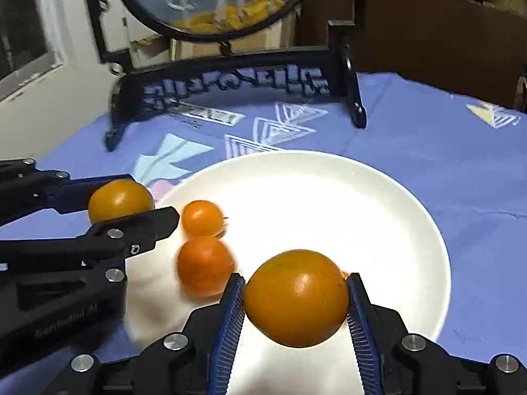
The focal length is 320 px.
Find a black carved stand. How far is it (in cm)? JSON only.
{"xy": [301, 71], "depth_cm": 45.3}
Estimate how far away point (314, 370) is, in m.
0.194
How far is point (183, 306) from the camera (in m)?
0.229
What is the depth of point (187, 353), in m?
0.071
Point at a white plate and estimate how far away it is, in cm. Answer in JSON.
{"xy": [330, 204], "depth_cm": 30.6}
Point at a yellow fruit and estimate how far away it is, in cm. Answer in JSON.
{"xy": [295, 298], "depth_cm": 9.8}
